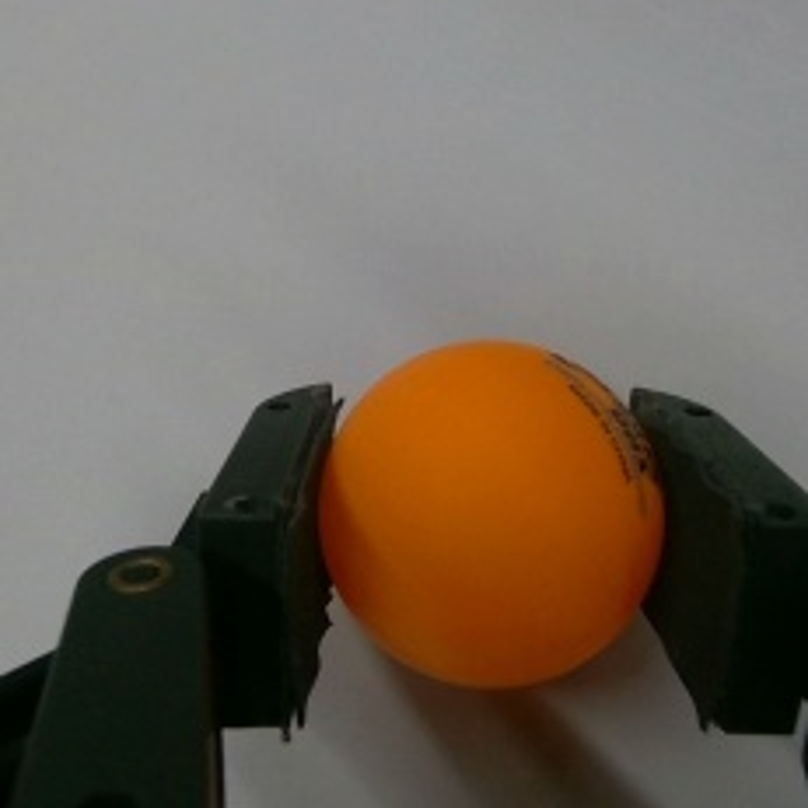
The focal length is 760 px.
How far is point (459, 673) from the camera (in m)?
0.070
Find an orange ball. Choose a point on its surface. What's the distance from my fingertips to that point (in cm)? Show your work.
Where the fingertips would meet: at (464, 432), depth ~ 11.2 cm
Orange ball: at (491, 501), depth ~ 6.6 cm
Ahead = object depth - fingertip depth = 6.6 - 11.2 = -4.6 cm
Right of the fingertips ~ -0.1 cm
Down from the fingertips ~ 0.3 cm
Total distance = sqrt(ahead**2 + right**2 + down**2) = sqrt((-4.6)**2 + (-0.1)**2 + 0.3**2) = 4.6 cm
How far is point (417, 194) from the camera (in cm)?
15.2
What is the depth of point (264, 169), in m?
0.158
